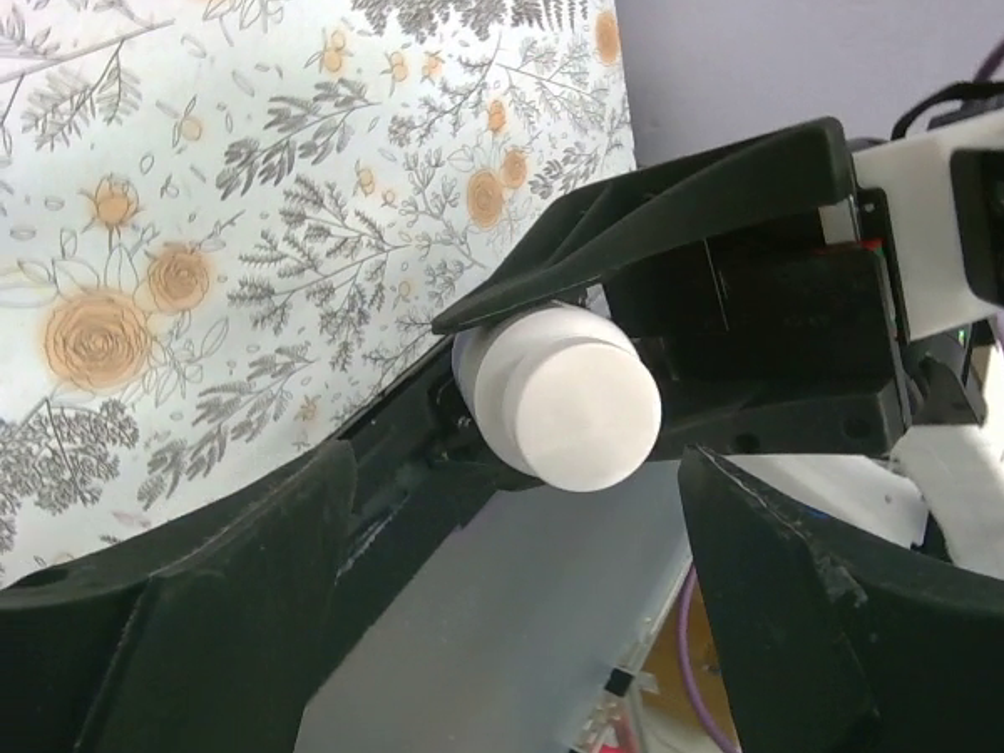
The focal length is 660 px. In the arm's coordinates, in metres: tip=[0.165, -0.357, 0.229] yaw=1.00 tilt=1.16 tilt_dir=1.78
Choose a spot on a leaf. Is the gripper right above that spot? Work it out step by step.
Leaf: pixel (76, 278)
Spot straight below the gripper: (76, 376)
Error right in the picture ≈ 0.003 m
Error up in the picture ≈ 0.039 m
Picture right, in the arm's axes = (cos(yaw), sin(yaw)) = (cos(1.00), sin(1.00)) = (0.540, 0.841)
Picture up, in the arm's axes = (-sin(yaw), cos(yaw)) = (-0.841, 0.540)
Move = error right × picture right + error up × picture up = 0.003 × (0.540, 0.841) + 0.039 × (-0.841, 0.540) = (-0.031, 0.024) m
Goal = tip + move = (0.165, -0.357) + (-0.031, 0.024) = (0.134, -0.333) m
Distance to move = √((-0.031)² + 0.024²) = 0.039 m
Lined up (within 0.02 m)? 0.039 ≥ 0.02, so no
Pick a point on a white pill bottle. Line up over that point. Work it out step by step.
White pill bottle: pixel (559, 392)
Spot straight below the gripper: (76, 376)
Error right in the picture ≈ 0.017 m
Error up in the picture ≈ 0.013 m (measured parallel to the ground, though from here the point appears below the landing spot)
Picture right, in the arm's axes = (cos(yaw), sin(yaw)) = (cos(1.00), sin(1.00)) = (0.540, 0.841)
Picture up, in the arm's axes = (-sin(yaw), cos(yaw)) = (-0.841, 0.540)
Move = error right × picture right + error up × picture up = 0.017 × (0.540, 0.841) + 0.013 × (-0.841, 0.540) = (-0.002, 0.021) m
Goal = tip + move = (0.165, -0.357) + (-0.002, 0.021) = (0.163, -0.336) m
Distance to move = √((-0.002)² + 0.021²) = 0.021 m
Lined up before the move (within 0.02 m)? 0.021 ≥ 0.02, so no
